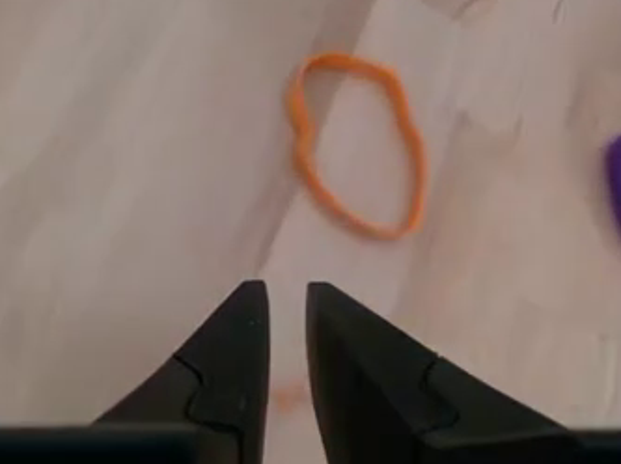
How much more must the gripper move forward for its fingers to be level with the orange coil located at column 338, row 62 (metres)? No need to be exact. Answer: About 0.12 m, forward only.
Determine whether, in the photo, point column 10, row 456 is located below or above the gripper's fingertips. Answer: In the photo, point column 10, row 456 is below the gripper's fingertips.
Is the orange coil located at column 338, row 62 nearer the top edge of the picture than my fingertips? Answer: Yes.
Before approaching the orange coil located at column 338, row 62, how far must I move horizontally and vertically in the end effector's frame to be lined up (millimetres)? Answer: It's 25 mm right and 32 mm up.
